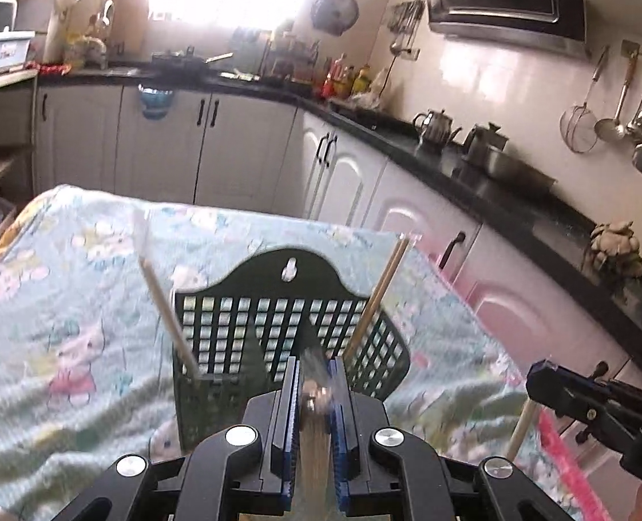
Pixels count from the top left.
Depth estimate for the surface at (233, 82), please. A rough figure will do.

1.50 meters

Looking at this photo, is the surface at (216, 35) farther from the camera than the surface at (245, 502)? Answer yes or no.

yes

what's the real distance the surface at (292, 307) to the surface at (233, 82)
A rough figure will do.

1.55 meters

